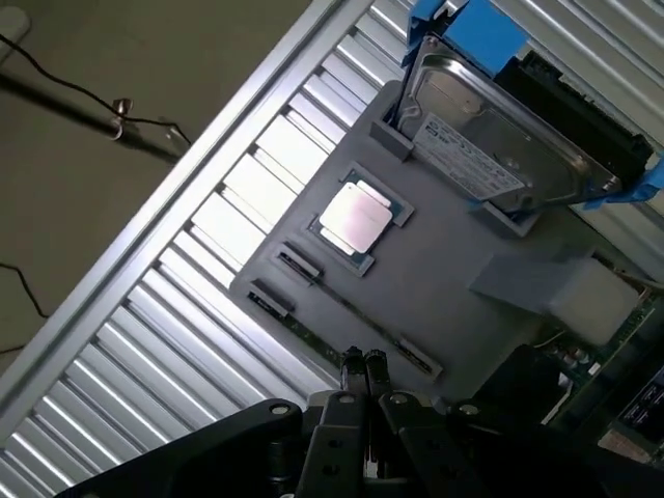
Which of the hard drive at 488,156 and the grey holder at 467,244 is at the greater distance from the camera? the grey holder
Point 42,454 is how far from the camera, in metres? approx. 0.332 metres
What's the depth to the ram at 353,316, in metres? approx. 0.305 metres
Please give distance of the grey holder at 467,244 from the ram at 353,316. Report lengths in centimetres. approx. 10.0 centimetres
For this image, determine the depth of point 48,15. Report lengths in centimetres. approx. 121.6 centimetres
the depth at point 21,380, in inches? approx. 13.1 inches
